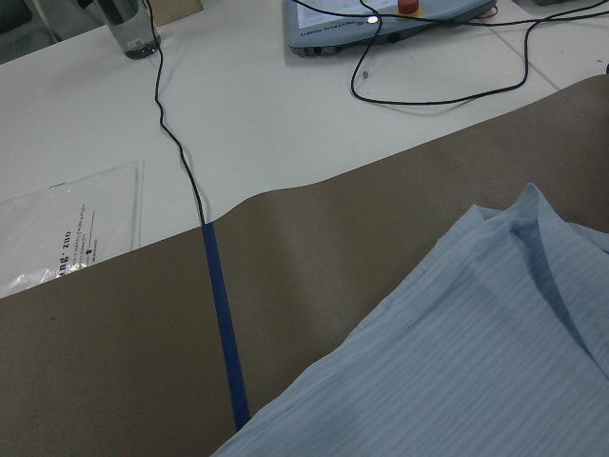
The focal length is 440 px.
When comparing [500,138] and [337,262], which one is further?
[500,138]

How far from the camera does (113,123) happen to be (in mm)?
666

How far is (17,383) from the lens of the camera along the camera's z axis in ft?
1.04

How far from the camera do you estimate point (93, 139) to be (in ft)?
2.14

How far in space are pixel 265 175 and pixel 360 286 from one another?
0.27 metres

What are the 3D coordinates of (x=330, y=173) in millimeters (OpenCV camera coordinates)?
(30, -66, 513)

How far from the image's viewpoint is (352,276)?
0.31m

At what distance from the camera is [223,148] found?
58.1cm

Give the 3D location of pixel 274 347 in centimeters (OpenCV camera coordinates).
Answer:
(-2.0, 7.6, 29.2)

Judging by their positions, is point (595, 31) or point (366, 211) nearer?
point (366, 211)

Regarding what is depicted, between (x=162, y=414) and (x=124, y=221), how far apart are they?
0.31 meters

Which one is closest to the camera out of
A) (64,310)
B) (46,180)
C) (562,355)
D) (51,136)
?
(562,355)

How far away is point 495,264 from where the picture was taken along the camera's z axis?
0.958 ft

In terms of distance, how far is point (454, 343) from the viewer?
0.27m

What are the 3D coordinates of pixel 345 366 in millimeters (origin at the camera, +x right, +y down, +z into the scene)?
(25, 83, 272)

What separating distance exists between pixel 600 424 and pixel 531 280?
88 millimetres

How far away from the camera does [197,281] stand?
13.20 inches

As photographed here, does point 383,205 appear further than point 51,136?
No

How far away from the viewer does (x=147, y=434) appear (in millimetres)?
276

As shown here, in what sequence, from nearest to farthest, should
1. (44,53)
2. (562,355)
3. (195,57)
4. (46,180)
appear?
(562,355) < (46,180) < (195,57) < (44,53)

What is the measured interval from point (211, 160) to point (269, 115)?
0.332 ft

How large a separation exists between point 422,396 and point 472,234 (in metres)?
0.12

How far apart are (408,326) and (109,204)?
432 mm
